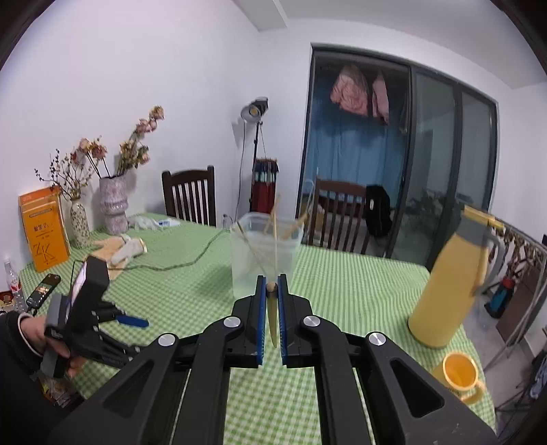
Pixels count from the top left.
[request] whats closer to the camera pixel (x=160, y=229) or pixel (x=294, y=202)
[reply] Pixel (x=160, y=229).
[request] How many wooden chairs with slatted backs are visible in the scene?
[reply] Two wooden chairs with slatted backs are visible.
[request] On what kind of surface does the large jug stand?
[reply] The jug stands on a table covered with a green and white patterned cloth.
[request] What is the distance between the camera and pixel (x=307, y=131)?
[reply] 205 centimetres.
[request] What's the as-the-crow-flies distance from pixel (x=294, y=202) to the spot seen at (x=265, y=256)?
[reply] 179 centimetres.
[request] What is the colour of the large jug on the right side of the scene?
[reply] The large jug is pale yellow.
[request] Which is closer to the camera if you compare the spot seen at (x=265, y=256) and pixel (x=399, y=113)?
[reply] The spot seen at (x=265, y=256).
